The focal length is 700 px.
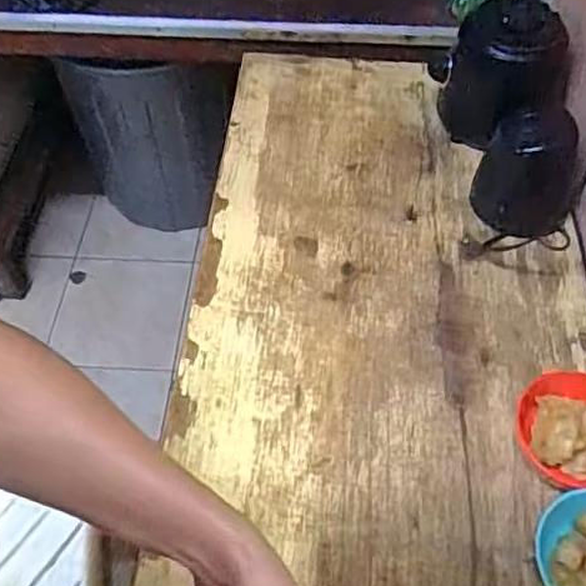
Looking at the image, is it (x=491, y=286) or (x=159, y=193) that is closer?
(x=491, y=286)

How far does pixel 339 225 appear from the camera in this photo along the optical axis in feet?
2.699

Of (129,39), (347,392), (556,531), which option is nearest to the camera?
(556,531)

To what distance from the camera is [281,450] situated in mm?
681

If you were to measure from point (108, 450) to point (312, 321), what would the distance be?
35.1cm

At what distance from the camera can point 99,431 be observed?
443mm

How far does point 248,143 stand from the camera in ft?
2.996

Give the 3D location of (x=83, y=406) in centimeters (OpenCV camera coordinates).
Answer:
(-12.9, 6.9, 44.2)

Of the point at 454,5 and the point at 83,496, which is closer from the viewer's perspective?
the point at 83,496

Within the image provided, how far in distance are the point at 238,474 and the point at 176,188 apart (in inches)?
43.30

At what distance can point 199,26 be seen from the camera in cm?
99.8

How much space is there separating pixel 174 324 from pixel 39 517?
76.1cm

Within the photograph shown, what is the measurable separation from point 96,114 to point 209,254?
854 millimetres

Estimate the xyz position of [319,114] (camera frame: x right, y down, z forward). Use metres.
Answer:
(0.037, -0.251, 0.960)

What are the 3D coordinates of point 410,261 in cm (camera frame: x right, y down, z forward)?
(13.6, -3.7, 80.6)

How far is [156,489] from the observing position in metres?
0.449

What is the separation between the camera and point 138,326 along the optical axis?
1659mm

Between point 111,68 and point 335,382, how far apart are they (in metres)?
0.828

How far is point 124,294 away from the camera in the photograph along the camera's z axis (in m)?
1.692

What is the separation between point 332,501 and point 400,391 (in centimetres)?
12.9

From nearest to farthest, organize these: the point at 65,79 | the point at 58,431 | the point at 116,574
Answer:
the point at 58,431 → the point at 116,574 → the point at 65,79

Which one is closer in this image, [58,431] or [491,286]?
[58,431]

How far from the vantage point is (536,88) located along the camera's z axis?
2.614 ft
